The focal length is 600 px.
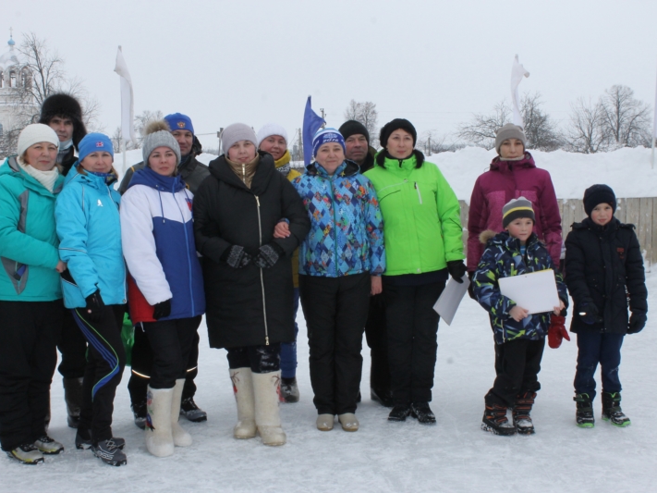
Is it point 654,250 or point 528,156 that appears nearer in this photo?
point 528,156

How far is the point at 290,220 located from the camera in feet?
12.1

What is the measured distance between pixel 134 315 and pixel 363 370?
7.89 feet

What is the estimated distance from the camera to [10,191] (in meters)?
3.19

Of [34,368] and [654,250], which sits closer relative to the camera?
[34,368]

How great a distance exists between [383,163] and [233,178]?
1055 mm

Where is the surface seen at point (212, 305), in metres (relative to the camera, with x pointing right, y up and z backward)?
(-0.70, -0.36, -3.62)

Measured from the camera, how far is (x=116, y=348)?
3.30 metres

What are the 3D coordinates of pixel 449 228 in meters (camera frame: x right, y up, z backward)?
(0.79, 0.12, -3.95)

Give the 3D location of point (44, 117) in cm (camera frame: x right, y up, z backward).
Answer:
(-184, 84, -389)

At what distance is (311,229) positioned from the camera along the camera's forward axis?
3.78 m

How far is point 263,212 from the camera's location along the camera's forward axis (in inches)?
142

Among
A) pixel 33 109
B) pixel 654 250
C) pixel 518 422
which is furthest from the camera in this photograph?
pixel 33 109

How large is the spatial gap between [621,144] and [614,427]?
33.3 metres

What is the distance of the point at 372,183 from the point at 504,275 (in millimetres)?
1040

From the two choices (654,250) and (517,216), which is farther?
(654,250)

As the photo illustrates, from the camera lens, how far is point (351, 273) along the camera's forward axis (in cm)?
378

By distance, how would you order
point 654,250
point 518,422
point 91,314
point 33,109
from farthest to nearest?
point 33,109 → point 654,250 → point 518,422 → point 91,314

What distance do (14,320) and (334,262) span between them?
1826 mm

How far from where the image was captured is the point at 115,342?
3300 millimetres

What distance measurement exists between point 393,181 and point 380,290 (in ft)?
2.38

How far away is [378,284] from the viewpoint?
155 inches

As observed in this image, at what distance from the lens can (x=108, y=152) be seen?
3.42 m
